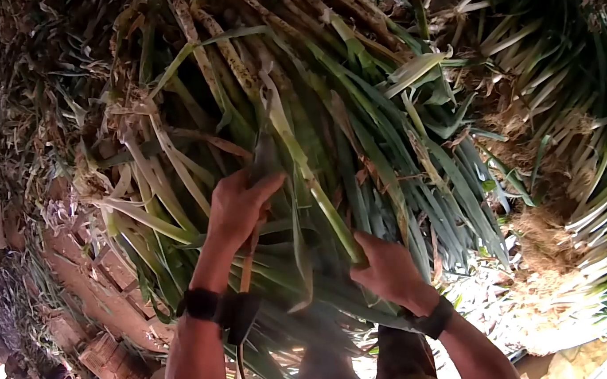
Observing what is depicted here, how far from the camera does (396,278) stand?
13.76 inches

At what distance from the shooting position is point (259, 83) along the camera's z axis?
20.41 inches

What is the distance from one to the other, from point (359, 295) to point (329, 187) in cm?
26.8

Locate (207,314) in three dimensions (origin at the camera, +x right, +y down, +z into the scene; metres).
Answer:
(-0.113, 0.144, 0.279)

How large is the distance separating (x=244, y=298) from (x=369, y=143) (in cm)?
34.8

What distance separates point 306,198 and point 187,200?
306mm

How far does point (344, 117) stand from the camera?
0.496 metres

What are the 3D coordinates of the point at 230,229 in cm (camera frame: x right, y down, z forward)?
(-8.9, 4.8, 32.3)

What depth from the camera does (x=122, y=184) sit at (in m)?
0.537

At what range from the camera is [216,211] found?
0.339 metres

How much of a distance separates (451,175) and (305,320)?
461 mm

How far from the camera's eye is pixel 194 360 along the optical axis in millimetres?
245

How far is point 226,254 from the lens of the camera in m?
0.317

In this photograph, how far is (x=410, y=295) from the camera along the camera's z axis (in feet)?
1.089

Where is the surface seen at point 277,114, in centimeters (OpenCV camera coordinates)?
(-4.6, -13.7, 48.2)

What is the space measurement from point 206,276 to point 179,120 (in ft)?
1.348

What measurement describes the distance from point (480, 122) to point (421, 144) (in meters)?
0.592

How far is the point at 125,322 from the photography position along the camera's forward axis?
1.411m
